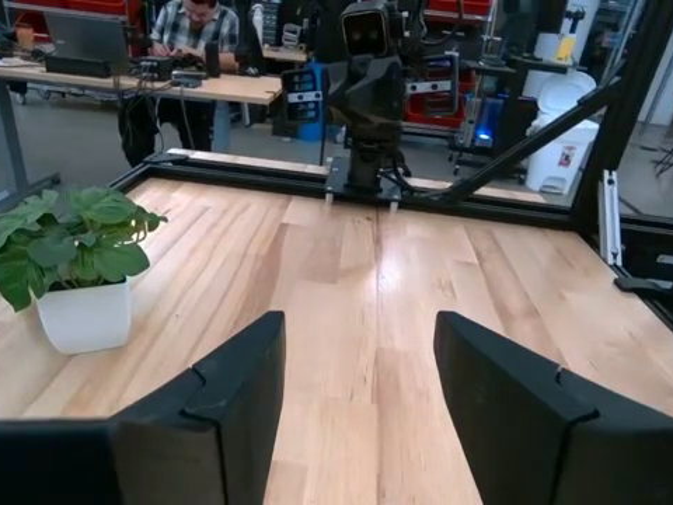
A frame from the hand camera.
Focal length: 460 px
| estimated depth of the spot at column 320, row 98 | 48.6 cm |
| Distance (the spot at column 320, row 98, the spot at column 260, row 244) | 20.5 cm |
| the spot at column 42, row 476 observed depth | 3.5 cm |
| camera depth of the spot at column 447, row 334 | 9.5 cm |
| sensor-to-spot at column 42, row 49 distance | 230.8 cm |
